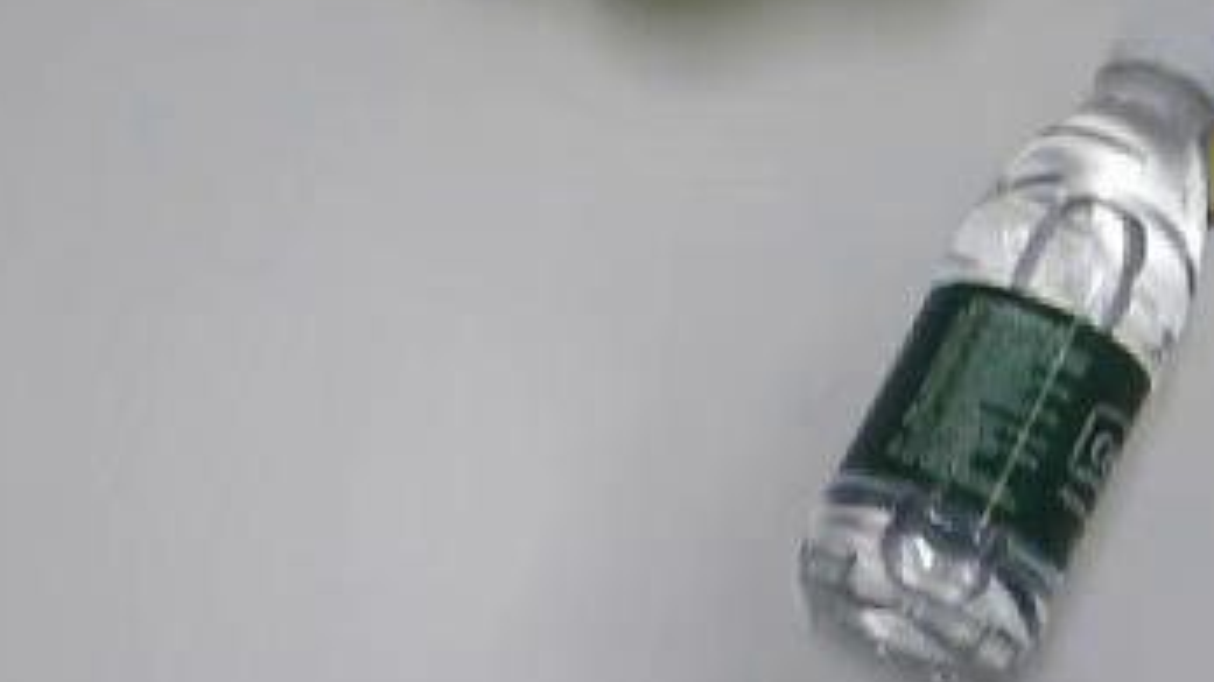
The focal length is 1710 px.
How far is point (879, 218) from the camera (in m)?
0.450
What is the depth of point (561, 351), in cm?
43.7
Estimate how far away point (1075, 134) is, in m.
0.414
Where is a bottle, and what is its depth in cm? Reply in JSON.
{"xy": [960, 498], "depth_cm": 37.6}
